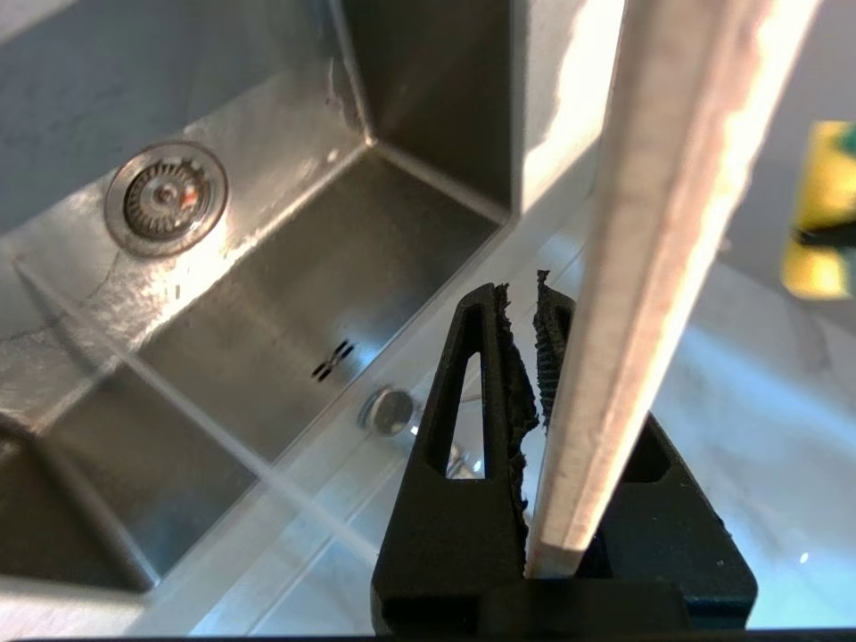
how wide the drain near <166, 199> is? Probably around 11.6 centimetres.
